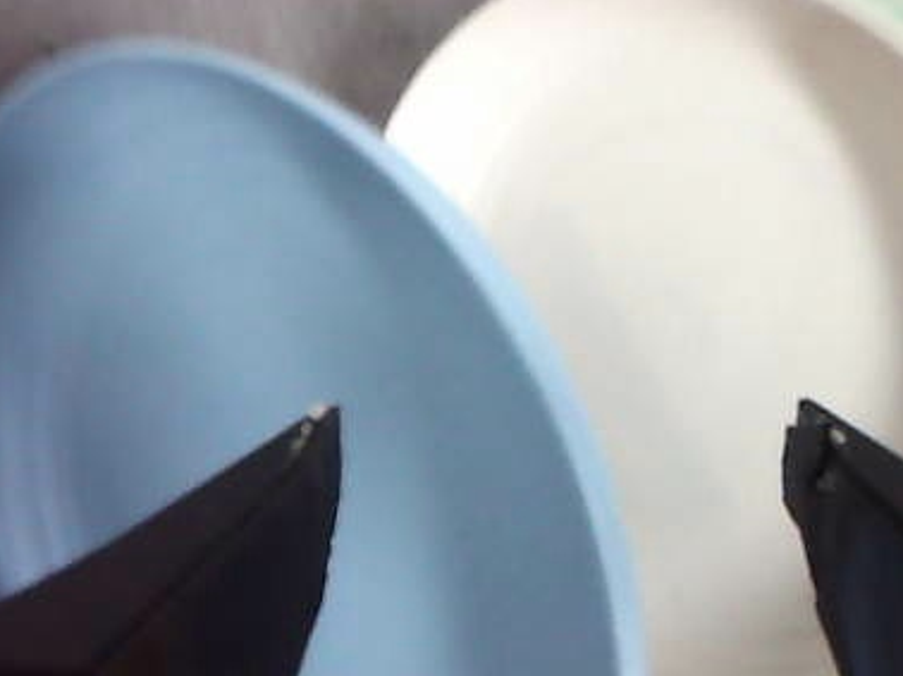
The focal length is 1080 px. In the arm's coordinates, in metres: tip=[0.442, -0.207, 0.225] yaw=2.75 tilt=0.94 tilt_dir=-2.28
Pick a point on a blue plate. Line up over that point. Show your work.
Blue plate: pixel (194, 340)
Going straight down, the gripper lands at: (383, 583)
Error right in the picture ~ -0.039 m
Error up in the picture ~ 0.051 m
Picture right, in the arm's axes = (cos(yaw), sin(yaw)) = (cos(2.75), sin(2.75)) = (-0.924, 0.382)
Picture up, in the arm's axes = (-sin(yaw), cos(yaw)) = (-0.382, -0.924)
Move = error right * picture right + error up * picture up = -0.039 * (-0.924, 0.382) + 0.051 * (-0.382, -0.924) = (0.017, -0.062) m
Goal = tip + move = (0.442, -0.207) + (0.017, -0.062) = (0.459, -0.269) m
Length of the move = sqrt(0.017**2 + (-0.062)**2) = 0.064 m
Already lined up (within 0.02 m)? 0.064 >= 0.02, so no
